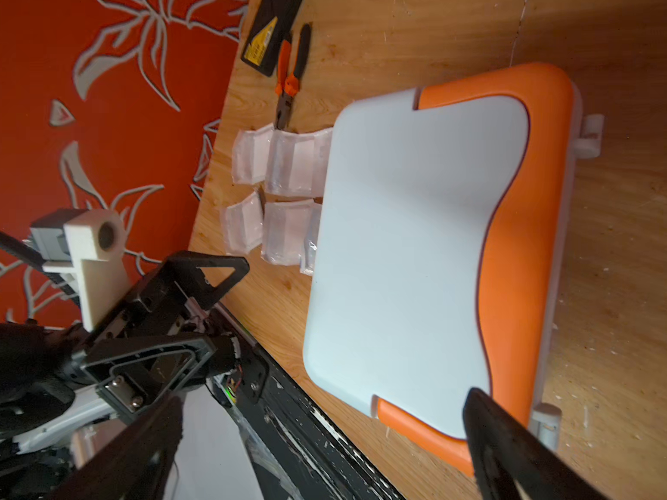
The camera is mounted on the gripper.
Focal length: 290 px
Query: If I'm looking through this camera, how far away is pixel [98, 163]? Round it. Tell me briefly.
Result: The camera sees pixel [98, 163] at a depth of 54 cm.
Query: Pixel [631, 423] — depth? Round it. Tell me briefly.
Result: Measured from the camera, pixel [631, 423] is 23 cm away.
Query: Estimate the camera's range to pixel [146, 307]. Round it. Tell me briefly.
Result: In camera coordinates, pixel [146, 307] has a depth of 24 cm.
